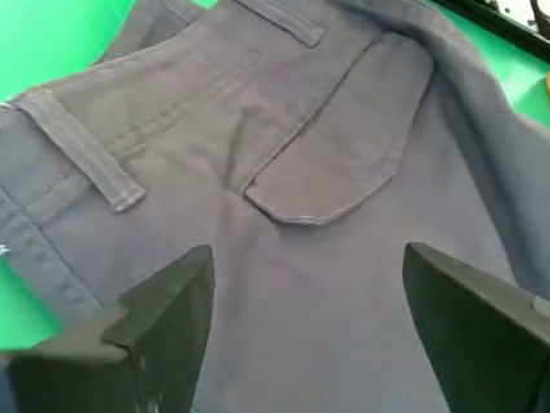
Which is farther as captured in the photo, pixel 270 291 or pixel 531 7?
pixel 531 7

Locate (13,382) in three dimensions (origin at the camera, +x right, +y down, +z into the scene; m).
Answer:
(-0.022, 0.015, 0.035)

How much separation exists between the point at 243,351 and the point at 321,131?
120mm

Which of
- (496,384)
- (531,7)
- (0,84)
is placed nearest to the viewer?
(496,384)

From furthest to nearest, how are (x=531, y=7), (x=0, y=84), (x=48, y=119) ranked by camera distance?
(x=531, y=7) > (x=0, y=84) > (x=48, y=119)

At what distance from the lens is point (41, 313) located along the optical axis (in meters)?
0.17

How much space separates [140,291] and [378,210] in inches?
6.27

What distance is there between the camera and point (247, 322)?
170 mm

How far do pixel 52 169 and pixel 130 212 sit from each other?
3.4cm

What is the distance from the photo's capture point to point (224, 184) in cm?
19.1

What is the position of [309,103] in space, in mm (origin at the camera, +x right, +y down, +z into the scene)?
(19, -56, 229)

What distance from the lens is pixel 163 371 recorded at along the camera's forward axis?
7.0cm

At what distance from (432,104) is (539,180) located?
0.07 m

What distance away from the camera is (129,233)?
162 millimetres

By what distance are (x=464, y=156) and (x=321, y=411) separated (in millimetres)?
151

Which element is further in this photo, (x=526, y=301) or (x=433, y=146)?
(x=433, y=146)

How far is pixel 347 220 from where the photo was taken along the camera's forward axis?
0.21 meters

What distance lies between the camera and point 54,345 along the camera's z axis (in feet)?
0.20

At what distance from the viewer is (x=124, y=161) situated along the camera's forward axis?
0.566 ft

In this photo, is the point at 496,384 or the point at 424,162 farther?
the point at 424,162

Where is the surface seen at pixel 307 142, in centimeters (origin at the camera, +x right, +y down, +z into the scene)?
(1.7, -3.4, 22.0)

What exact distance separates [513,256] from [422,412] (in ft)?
0.32

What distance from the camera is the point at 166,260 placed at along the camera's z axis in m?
0.16
